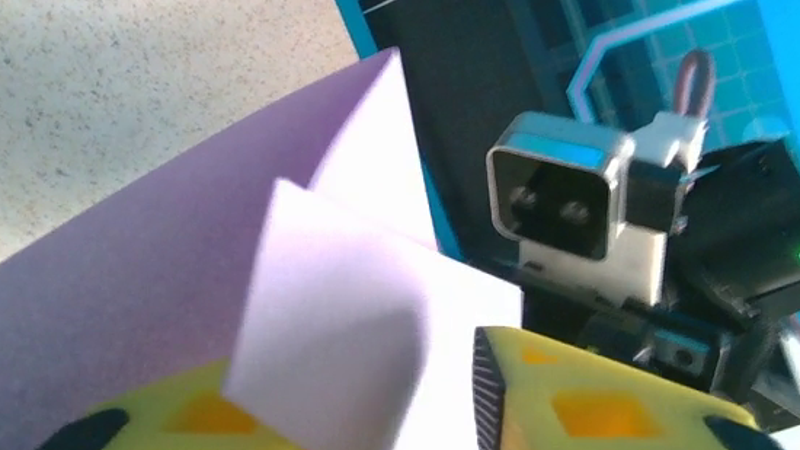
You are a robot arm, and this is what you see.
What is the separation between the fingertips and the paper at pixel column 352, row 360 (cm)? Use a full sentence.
Measured from the fingertips, the paper at pixel column 352, row 360 is 2.0 cm away.

